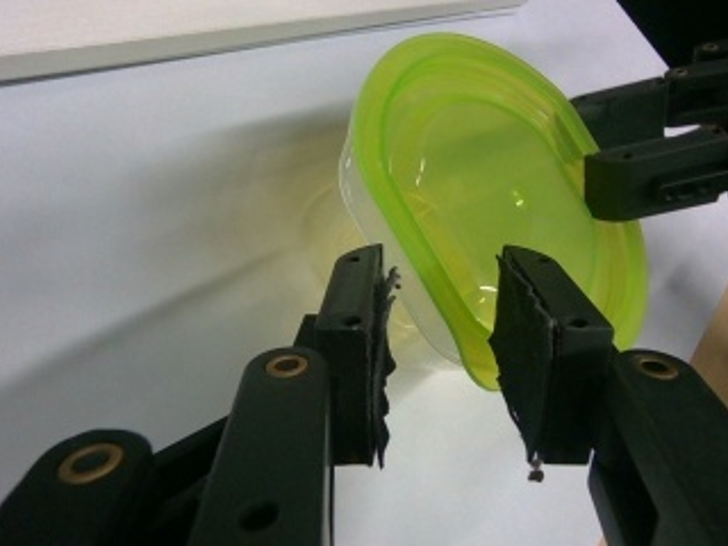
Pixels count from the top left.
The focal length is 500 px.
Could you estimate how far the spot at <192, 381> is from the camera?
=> Roughly 135 mm
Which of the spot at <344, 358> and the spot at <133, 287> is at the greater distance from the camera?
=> The spot at <133, 287>
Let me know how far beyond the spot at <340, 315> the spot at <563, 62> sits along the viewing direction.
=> Roughly 242 mm
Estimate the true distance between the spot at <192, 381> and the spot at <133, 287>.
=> Roughly 30 mm
